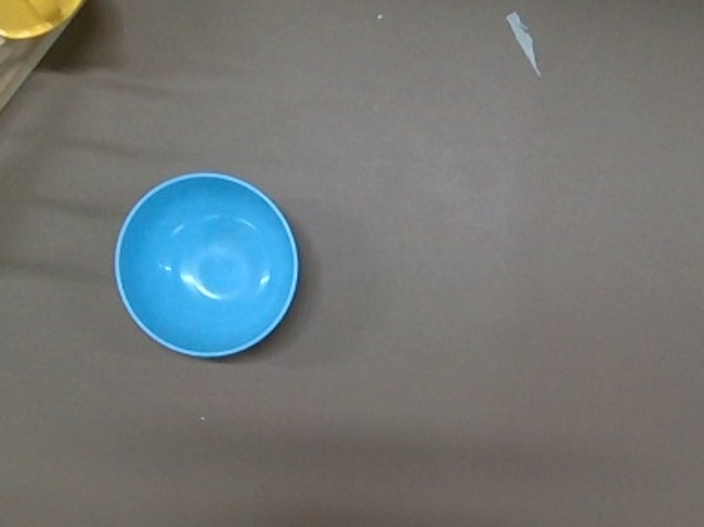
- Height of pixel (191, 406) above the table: 0.000 m.
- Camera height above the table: 0.574 m.
